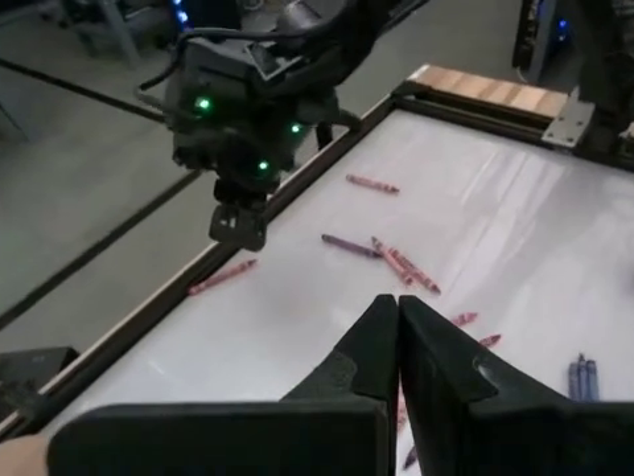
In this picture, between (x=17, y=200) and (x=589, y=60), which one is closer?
(x=589, y=60)

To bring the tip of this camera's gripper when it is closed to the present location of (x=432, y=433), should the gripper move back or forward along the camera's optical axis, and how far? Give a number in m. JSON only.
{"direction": "back", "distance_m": 0.036}

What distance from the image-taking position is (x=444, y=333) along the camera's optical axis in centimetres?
8.0

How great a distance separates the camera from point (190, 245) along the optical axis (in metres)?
1.81

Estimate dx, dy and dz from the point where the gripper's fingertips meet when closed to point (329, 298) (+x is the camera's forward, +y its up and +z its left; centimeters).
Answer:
(42.4, -5.5, 0.4)

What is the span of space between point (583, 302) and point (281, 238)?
1.295 feet

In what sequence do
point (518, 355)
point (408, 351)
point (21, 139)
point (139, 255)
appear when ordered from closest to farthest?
point (408, 351)
point (518, 355)
point (139, 255)
point (21, 139)

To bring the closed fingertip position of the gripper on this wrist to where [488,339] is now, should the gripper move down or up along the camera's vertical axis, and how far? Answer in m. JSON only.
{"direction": "down", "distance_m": 0.092}

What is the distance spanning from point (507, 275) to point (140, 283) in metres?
1.49

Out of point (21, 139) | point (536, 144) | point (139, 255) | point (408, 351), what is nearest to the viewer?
point (408, 351)

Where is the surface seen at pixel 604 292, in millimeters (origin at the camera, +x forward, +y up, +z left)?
(477, -65, -342)

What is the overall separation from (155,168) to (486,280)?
2.04 meters

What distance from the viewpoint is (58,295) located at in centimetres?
168.9

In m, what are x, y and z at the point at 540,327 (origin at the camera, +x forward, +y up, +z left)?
(0.461, -0.101, -0.253)

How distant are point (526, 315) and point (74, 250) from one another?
187.0 cm

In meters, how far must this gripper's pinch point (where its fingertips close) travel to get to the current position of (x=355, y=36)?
0.34

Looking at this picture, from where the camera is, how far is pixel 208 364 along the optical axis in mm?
490

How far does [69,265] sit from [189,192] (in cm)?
57.8

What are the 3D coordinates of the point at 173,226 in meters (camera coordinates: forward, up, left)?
(1.903, 0.048, 0.613)

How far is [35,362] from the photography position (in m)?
0.76

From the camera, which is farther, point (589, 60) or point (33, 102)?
point (33, 102)

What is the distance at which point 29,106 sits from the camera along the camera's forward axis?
292.3cm

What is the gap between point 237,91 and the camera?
14.92 inches

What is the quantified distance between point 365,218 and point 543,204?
0.26 m

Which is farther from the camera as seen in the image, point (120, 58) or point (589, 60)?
point (120, 58)

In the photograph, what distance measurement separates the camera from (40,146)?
2.53m

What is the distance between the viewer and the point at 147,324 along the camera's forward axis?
520 millimetres
